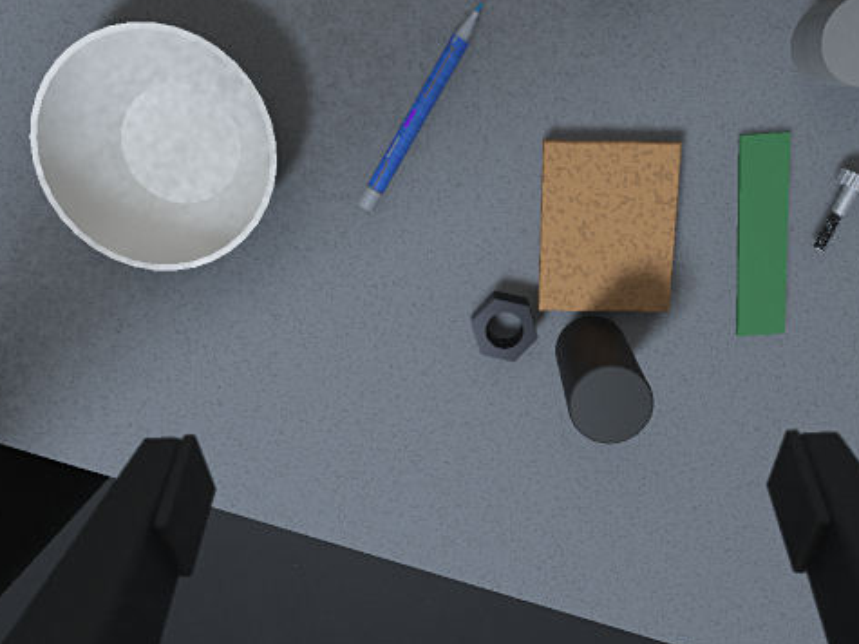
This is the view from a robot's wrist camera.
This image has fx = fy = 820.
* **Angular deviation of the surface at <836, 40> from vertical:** 90°
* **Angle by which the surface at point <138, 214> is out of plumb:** 42°
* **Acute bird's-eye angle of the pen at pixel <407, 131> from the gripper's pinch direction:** 58°
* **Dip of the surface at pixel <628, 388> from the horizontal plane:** 0°
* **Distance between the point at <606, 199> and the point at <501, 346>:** 96 mm
